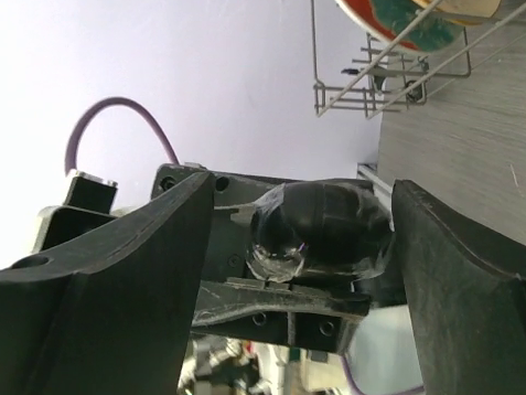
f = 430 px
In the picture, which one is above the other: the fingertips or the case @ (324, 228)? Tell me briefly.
In the picture, the fingertips are above the case @ (324, 228).
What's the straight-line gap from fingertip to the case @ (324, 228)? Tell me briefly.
The separation between the fingertips and the case @ (324, 228) measures 0.036 meters.
